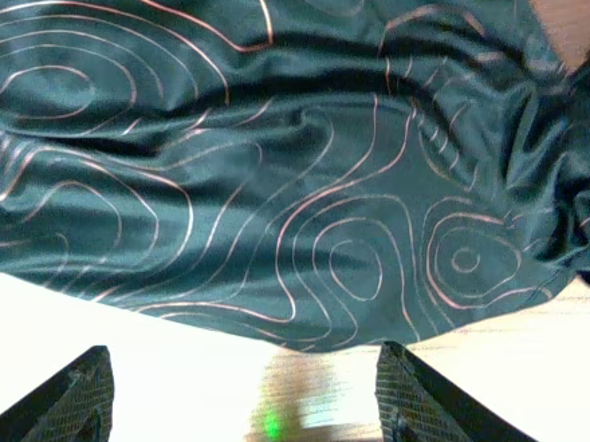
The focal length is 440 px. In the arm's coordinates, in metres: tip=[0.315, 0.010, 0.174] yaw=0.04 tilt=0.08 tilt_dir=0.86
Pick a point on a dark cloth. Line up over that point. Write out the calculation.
Dark cloth: at (306, 165)
Going straight down, the gripper lands at: (226, 168)
Error right in the image: about 0.049 m
Error up in the image: about 0.001 m
Image right, in the arm's axes = (cos(yaw), sin(yaw)) = (cos(0.04), sin(0.04)) = (0.999, 0.040)
Image up, in the arm's axes = (-sin(yaw), cos(yaw)) = (-0.040, 0.999)
Move = error right * image right + error up * image up = 0.049 * (0.999, 0.040) + 0.001 * (-0.040, 0.999) = (0.049, 0.003) m
Target = tip + move = (0.315, 0.010) + (0.049, 0.003) = (0.364, 0.013) m
Length of the move = sqrt(0.049^2 + 0.003^2) = 0.049 m
Lined up to begin with (within 0.02 m)? 0.049 >= 0.02, so no
